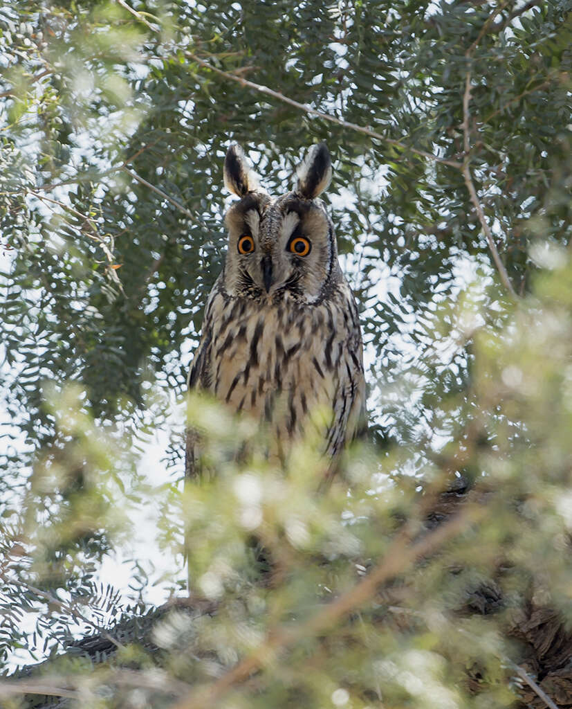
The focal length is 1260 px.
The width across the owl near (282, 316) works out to eleven centimetres.
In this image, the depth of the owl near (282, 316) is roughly eighty-eight centimetres.
